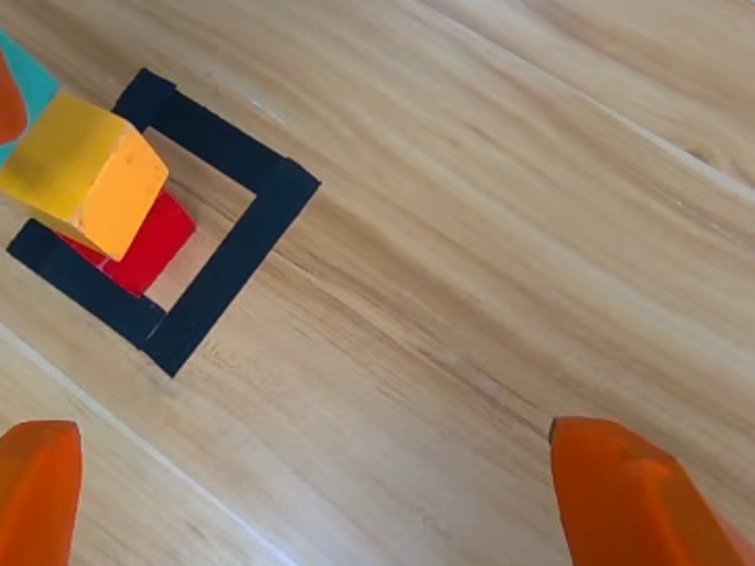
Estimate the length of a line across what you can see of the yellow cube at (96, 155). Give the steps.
Actual span ≈ 4.2 cm
Edges: (53, 224), (120, 118)
Span in pixels = sqrt((120 - 53)^2 + (224 - 118)^2) = 125 px
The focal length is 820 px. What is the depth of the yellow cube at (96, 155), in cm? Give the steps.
Distance from the camera = focal length * actual span / span in pixels = 820 * 4.2 / 125 = 27.6 cm
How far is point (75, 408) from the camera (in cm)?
34.8
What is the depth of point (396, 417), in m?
0.319
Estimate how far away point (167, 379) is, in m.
0.341
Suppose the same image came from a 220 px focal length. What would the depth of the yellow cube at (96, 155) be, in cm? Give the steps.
Distance from the camera = focal length * actual span / span in pixels = 220 * 4.2 / 125 = 7.4 cm
